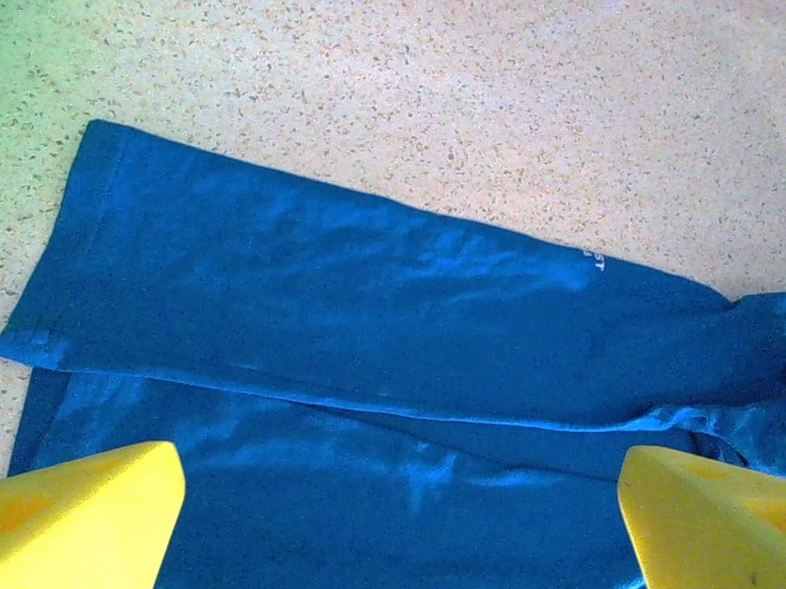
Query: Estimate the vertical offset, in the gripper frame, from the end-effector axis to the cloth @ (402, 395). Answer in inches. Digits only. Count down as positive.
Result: 4.2
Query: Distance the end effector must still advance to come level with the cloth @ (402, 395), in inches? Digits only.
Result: 6.0
